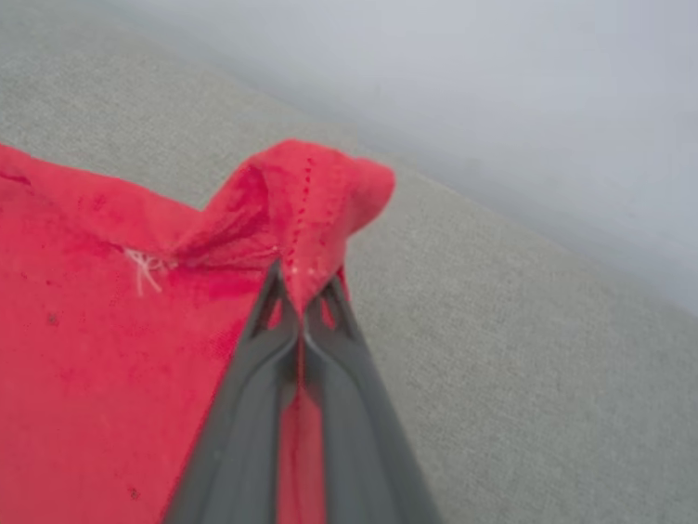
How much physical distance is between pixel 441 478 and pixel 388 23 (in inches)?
15.18

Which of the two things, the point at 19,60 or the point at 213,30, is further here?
the point at 213,30

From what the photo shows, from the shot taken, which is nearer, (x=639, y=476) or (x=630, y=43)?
(x=639, y=476)

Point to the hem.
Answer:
[306,203]

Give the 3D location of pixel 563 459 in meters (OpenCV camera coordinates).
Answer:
(0.128, 0.118, 0.288)

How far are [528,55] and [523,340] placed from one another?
0.249 metres

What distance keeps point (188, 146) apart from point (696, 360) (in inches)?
16.12

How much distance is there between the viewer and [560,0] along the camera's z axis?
360 millimetres

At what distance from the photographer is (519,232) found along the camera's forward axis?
0.374 metres

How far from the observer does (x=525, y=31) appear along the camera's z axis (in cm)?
38.7

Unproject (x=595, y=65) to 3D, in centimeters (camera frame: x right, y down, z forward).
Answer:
(20.2, -16.3, 38.7)

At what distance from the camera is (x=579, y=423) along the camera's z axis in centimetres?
30.2

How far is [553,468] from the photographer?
0.930 feet

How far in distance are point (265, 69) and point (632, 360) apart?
1.519 feet

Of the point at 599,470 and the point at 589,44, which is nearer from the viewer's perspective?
the point at 599,470

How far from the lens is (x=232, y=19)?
492 millimetres

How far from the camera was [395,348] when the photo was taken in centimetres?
29.3

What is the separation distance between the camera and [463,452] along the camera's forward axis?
27.4cm
